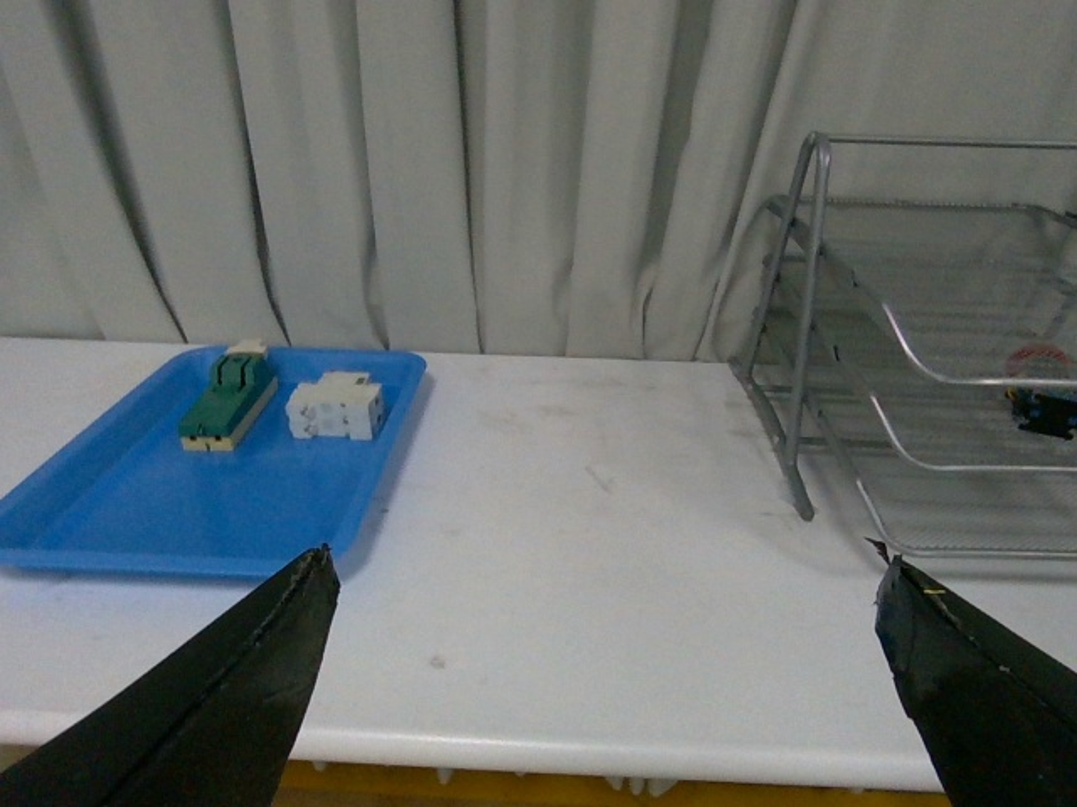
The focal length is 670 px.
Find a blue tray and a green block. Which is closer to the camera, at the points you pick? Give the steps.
Blue tray: pixel (150, 503), depth ≈ 53.0 cm
Green block: pixel (229, 406), depth ≈ 60.5 cm
Compare the depths: 53.0 < 60.5
Closer: blue tray
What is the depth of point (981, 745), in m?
0.078
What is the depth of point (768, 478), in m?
0.569
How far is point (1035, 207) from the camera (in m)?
0.625
